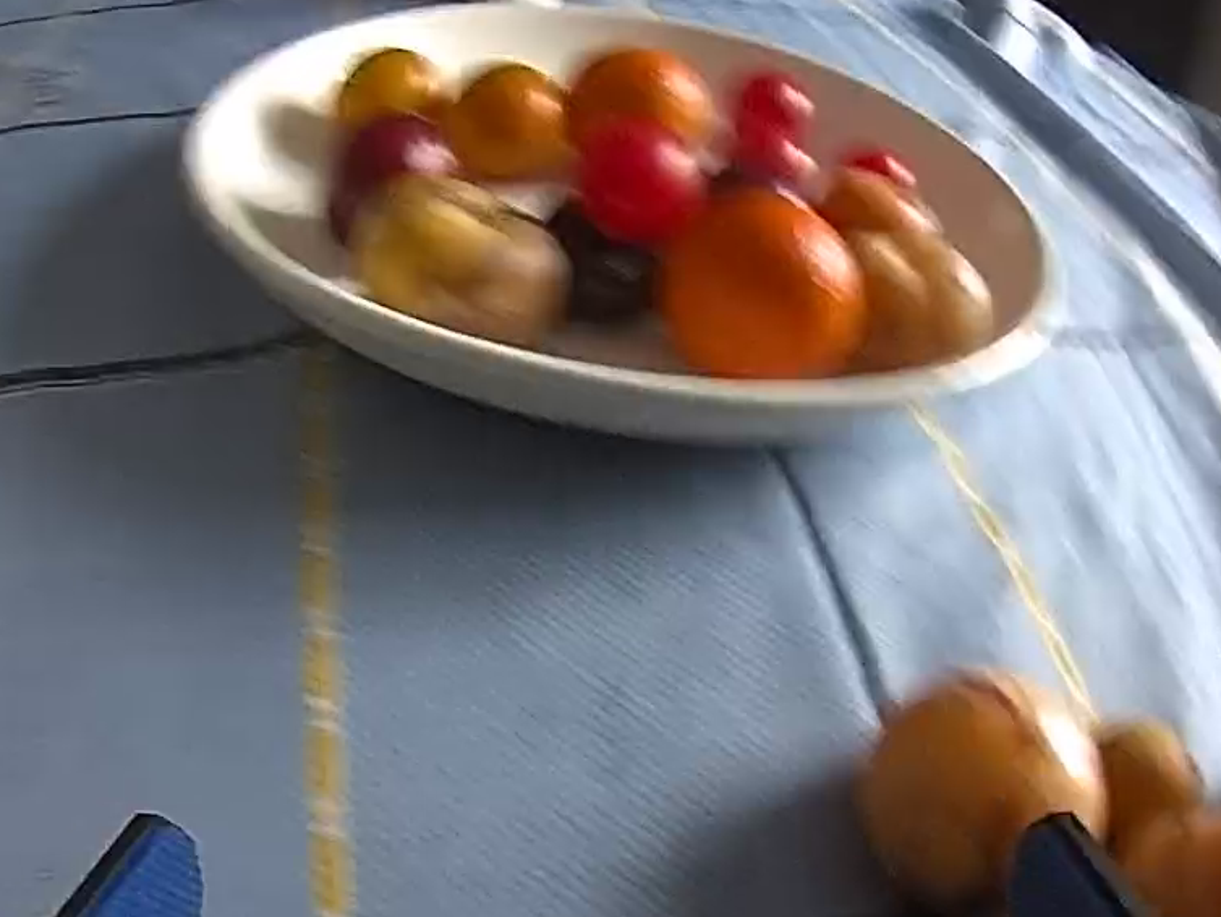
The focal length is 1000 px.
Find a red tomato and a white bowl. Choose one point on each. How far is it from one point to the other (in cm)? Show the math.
Red tomato: pixel (638, 172), depth ~ 22.5 cm
White bowl: pixel (261, 143), depth ~ 27.4 cm
Difference in the image plane ~ 11.8 cm
Depth difference = 27.4 - 22.5 = 4.9 cm
Straight-line distance = sqrt(difference in the image plane**2 + depth difference**2) = sqrt(11.8**2 + 4.9**2) = 12.8 cm
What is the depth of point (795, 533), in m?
0.223
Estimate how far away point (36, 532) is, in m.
0.194
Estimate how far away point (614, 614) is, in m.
0.201
